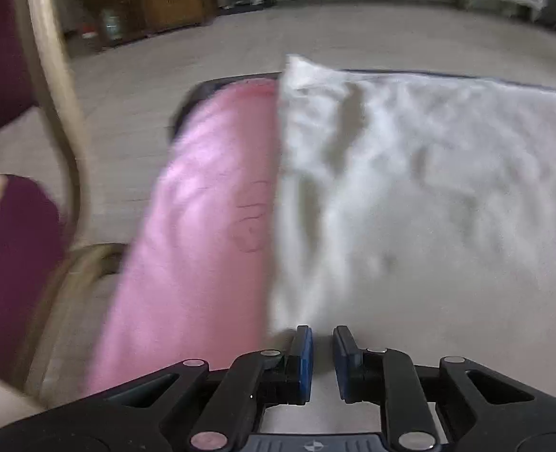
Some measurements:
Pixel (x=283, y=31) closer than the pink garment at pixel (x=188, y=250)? no
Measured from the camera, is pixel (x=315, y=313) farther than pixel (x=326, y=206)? no
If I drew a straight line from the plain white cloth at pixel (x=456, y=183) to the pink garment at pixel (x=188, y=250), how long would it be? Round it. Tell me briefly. Around 17 centimeters.
